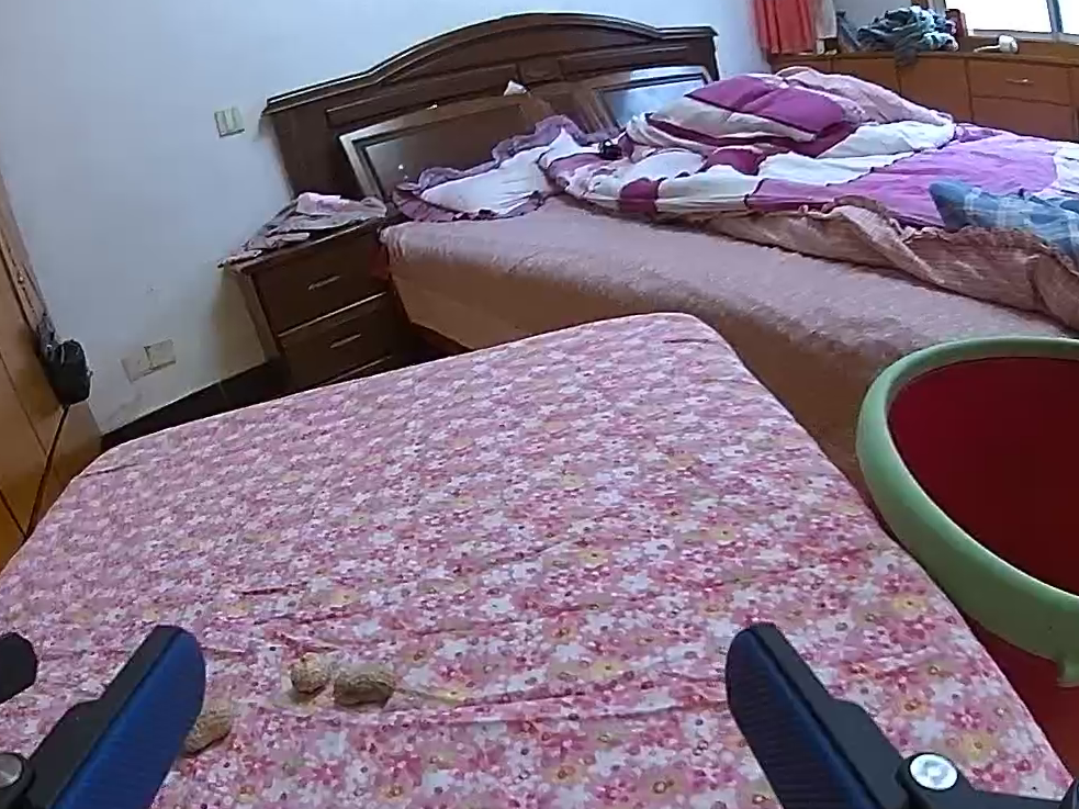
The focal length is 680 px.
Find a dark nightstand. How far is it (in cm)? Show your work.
Pixel: (328, 317)
Opposite edges: (257, 332), (390, 290)
Apparent size = √((390 - 257)² + (332 - 290)²) = 139 px
True size ≈ 42.5 cm
Depth = focal length · true size / apparent size = 680 · 42.5 / 139 = 207.9 cm
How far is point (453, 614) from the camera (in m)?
0.293
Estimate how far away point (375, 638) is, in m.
0.292
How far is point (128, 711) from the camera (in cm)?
8.3
